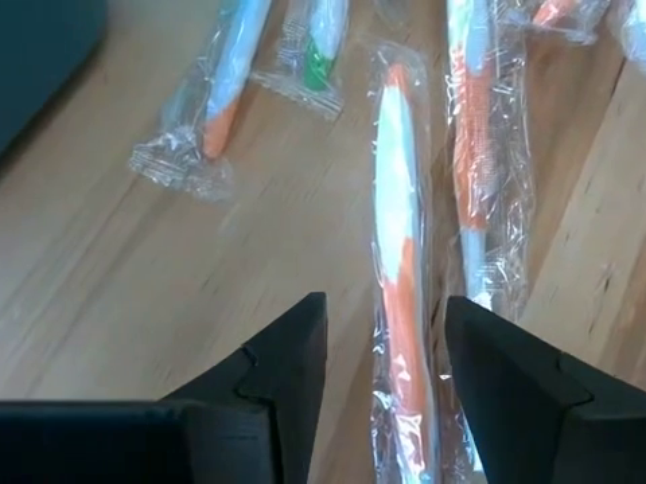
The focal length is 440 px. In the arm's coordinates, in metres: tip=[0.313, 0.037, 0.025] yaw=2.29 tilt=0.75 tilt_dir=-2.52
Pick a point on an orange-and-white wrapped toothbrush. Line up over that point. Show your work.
Orange-and-white wrapped toothbrush: at (400, 256)
Spot straight below the gripper: (375, 336)
Offset right in the image ≈ 0.007 m
Offset up in the image ≈ 0.023 m
Image right, in the arm's axes = (cos(yaw), sin(yaw)) = (cos(2.29), sin(2.29)) = (-0.659, 0.752)
Image up, in the arm's axes = (-sin(yaw), cos(yaw)) = (-0.752, -0.659)
Move = offset right × image right + offset up × image up = 0.007 × (-0.659, 0.752) + 0.023 × (-0.752, -0.659) = (-0.022, -0.010) m
New position = tip + move = (0.313, 0.037) + (-0.022, -0.010) = (0.291, 0.027) m
Length of the move = √((-0.022)² + (-0.010)²) = 0.024 m
Lined up before the move (within 0.02 m)? 0.024 ≥ 0.02, so no
